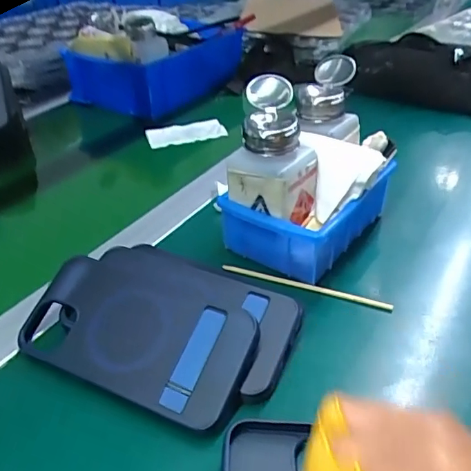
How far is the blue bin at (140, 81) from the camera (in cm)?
73.1
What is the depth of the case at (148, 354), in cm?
30.9
